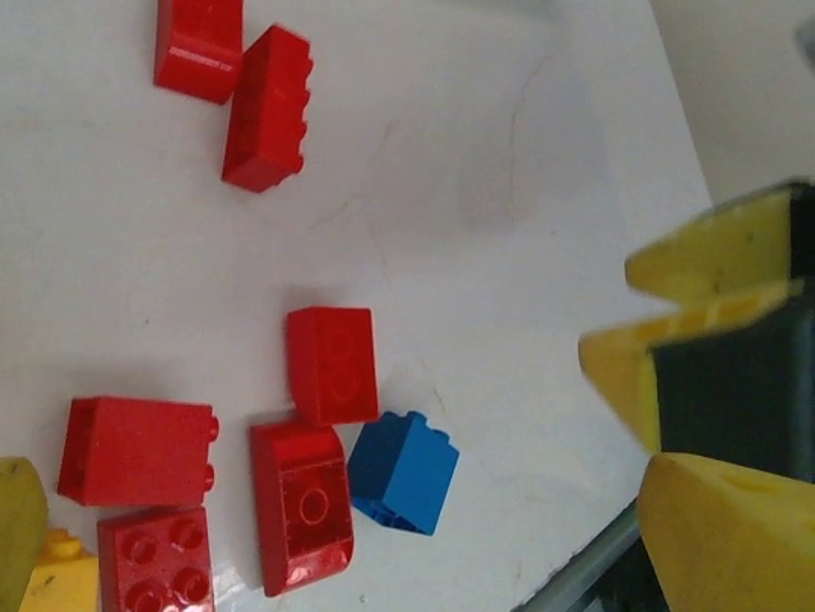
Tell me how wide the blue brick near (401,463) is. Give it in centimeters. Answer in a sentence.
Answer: Edge to edge, the blue brick near (401,463) spans 4.3 cm.
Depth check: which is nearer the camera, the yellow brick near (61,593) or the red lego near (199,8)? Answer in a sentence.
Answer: Measured from the camera, the closer of the yellow brick near (61,593) and the red lego near (199,8) is the yellow brick.
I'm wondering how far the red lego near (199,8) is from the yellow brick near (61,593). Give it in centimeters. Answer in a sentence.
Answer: The red lego near (199,8) lies at a distance from the yellow brick near (61,593) of about 21.2 cm.
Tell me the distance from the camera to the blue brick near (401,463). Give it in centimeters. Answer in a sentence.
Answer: In this image, the depth of the blue brick near (401,463) is roughly 24.3 cm.
